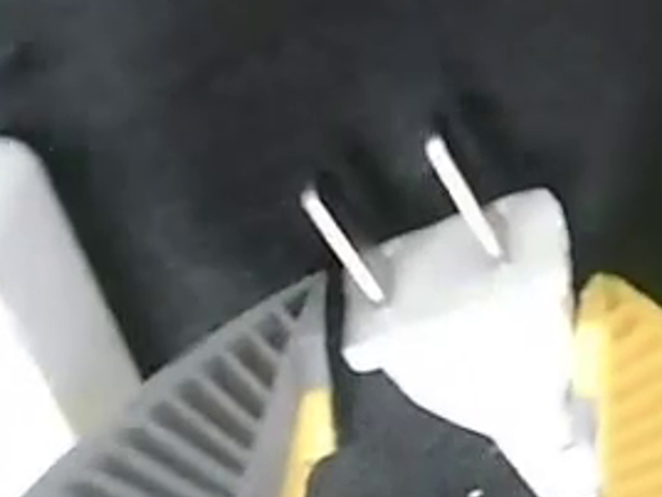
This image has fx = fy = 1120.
Does the white plug seen at (482,288) appear deeper in the image than the spot at (428,441)?
Answer: No.
distance from the white plug seen at (482,288) to the spot at (636,184) in cm? Use a full sentence.
Answer: The distance of the white plug seen at (482,288) from the spot at (636,184) is about 1.8 centimetres.
How much distance separates the camera from the spot at (67,174) in cm? Use a full sentence.
Answer: The depth of the spot at (67,174) is 11.1 centimetres.
